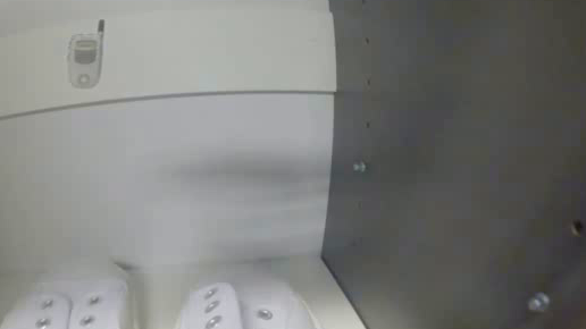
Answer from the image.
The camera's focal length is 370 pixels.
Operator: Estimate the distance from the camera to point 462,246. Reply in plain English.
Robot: Somewhere near 14.0 centimetres.
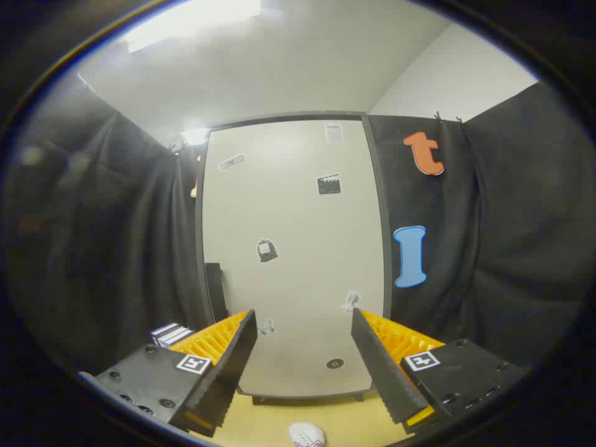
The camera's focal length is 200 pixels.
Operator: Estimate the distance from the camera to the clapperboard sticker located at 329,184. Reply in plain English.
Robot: Somewhere near 37.8 centimetres.
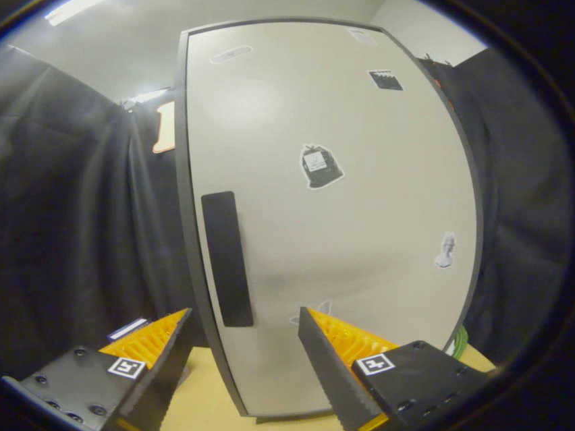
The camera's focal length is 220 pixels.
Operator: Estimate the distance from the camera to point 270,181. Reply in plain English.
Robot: Somewhere near 22.0 centimetres.
